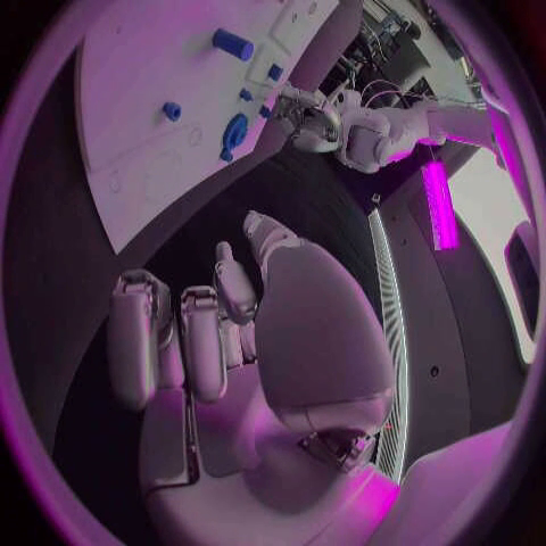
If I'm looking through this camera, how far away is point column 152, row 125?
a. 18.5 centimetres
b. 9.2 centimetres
b
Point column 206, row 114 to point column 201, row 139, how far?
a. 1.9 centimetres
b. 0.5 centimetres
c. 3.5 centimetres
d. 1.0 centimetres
c
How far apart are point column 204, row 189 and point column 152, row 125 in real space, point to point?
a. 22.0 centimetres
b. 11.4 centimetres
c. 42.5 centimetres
a
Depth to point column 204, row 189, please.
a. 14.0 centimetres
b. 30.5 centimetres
b
